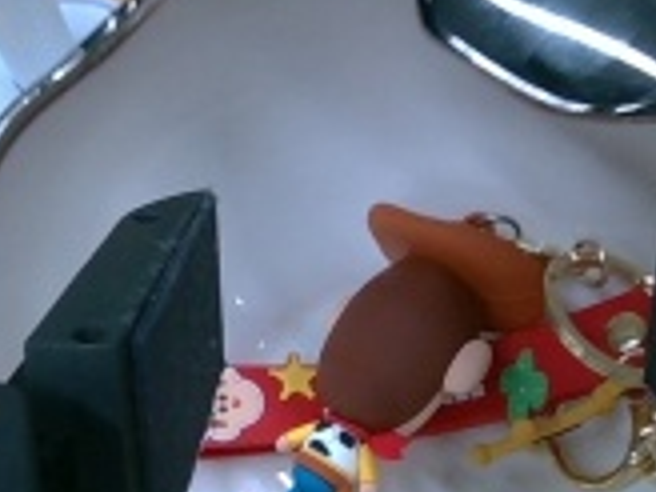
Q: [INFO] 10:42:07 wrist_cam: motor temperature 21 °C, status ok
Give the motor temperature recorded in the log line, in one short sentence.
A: The motor temperature recorded is 21 °C.
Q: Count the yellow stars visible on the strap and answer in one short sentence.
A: There is one yellow star visible on the strap.
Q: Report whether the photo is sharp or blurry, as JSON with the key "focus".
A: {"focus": "blurry"}
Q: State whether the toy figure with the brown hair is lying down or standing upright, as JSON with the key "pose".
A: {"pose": "lying down"}
Q: Taking 20 centimetres as the threshold, is the keychain at pixel column 430, row 350 beyond it from the camera?
A: No
